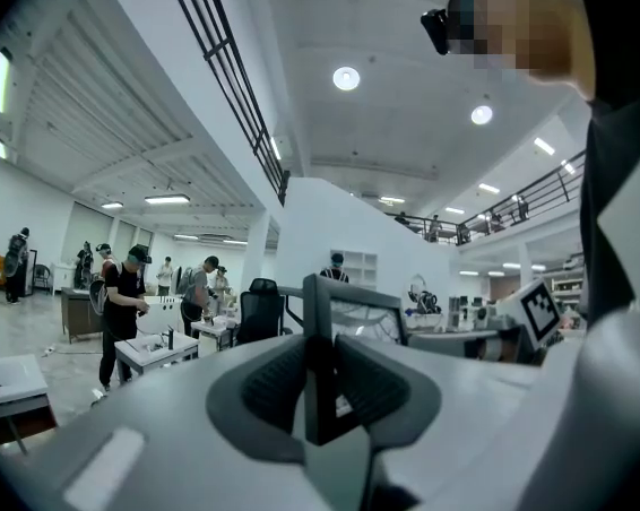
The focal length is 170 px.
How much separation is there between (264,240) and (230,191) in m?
1.125

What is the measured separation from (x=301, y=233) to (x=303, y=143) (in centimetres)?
336.0

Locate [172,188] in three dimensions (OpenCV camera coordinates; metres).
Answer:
(-2.255, -1.020, 2.005)

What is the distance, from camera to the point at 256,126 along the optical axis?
2.229 metres

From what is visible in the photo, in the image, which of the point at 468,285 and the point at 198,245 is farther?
the point at 468,285

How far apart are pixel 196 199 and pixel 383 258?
424.3cm

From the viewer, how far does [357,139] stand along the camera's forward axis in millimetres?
4970

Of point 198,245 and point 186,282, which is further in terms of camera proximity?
point 198,245

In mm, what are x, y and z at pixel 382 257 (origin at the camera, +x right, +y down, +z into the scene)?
(1340, 39, 3523)

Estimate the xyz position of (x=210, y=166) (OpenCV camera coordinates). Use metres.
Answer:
(-1.586, -1.288, 2.047)

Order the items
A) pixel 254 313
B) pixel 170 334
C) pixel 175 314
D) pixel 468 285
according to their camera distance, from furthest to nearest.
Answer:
1. pixel 468 285
2. pixel 175 314
3. pixel 254 313
4. pixel 170 334

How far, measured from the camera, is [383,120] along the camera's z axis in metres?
4.053

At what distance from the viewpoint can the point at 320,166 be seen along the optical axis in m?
6.531

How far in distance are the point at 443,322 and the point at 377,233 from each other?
2.355m

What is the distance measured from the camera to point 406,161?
5537 millimetres

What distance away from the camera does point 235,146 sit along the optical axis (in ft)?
5.362

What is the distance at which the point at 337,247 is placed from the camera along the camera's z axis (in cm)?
354.3

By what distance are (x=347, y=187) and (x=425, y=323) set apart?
6.678 meters

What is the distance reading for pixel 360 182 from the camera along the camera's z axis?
7237mm

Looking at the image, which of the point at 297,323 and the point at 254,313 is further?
the point at 297,323

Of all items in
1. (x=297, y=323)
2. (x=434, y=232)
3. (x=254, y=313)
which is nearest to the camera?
(x=254, y=313)

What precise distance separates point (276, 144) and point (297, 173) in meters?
1.287

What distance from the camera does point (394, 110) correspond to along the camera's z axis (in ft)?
11.901
